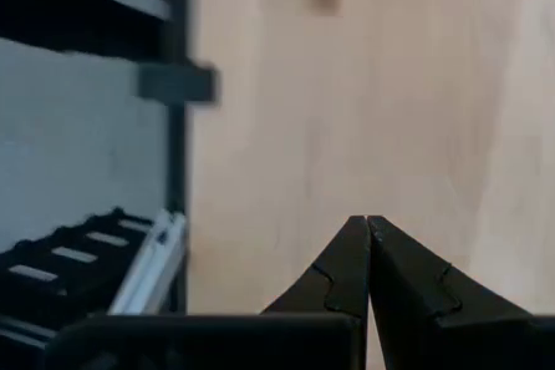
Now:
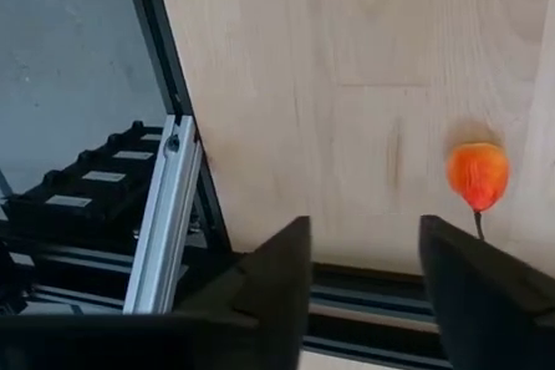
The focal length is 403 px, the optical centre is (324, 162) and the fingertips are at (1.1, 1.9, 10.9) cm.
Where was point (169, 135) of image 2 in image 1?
[161, 229]
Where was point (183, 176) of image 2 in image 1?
[166, 269]
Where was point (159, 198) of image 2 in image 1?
[137, 285]
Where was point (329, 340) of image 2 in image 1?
out of view
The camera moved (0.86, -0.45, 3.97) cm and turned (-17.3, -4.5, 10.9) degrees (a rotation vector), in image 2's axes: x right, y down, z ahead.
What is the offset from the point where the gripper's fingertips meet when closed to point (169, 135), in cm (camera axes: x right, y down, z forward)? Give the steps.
Match in image 1: (161, 229)
Lens distortion: small
Without the rotation = (161, 229) rotated by (17.3, 4.5, -10.9) degrees = (202, 132)
Disparity in x = 202 - 169 = 33 px
Pixels from centre = 202 - 324 = -122 px
Depth = (focal length × move right - pixels from centre × move ahead) / disparity = (403 × 0.86 - (-122) × 3.97) / 33 = (346.58 - (-484.34)) / 33 = 830.92 / 33 = 25.2 cm
Right of the camera = (x - centre x) × depth / focal length = (169 - 324) × 25.2 / 403 = -9.7 cm
Down from the camera = (y - centre y) × depth / focal length = (135 - 162) × 25.2 / 403 = -1.7 cm
From the fingertips = (right, down, depth) - fingertips = (-9.7, -1.7, 25.2) - (1.1, 1.9, 10.9) = (-10.8, -3.6, 14.3) cm
Is that point where the fingertips would close? no
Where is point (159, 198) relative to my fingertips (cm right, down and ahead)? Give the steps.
Match in image 1: (137, 285)
Lens distortion: small
Without the rotation = (137, 285) rotated by (17.3, 4.5, -10.9) degrees = (196, 186)
Disparity in x = 196 - 159 = 37 px
Pixels from centre = 196 - 324 = -128 px
Depth = (focal length × move right - pixels from centre × move ahead) / disparity = (403 × 0.86 - (-128) × 3.97) / 37 = (346.58 - (-508.16)) / 37 = 854.74 / 37 = 23.1 cm
Right of the camera = (x - centre x) × depth / focal length = (159 - 324) × 23.1 / 403 = -9.5 cm
Down from the camera = (y - centre y) × depth / focal length = (198 - 162) × 23.1 / 403 = 2.1 cm
From the fingertips = (right, down, depth) - fingertips = (-9.5, 2.1, 23.1) - (1.1, 1.9, 10.9) = (-10.6, 0.2, 12.2) cm
Is that point where the fingertips would close? no
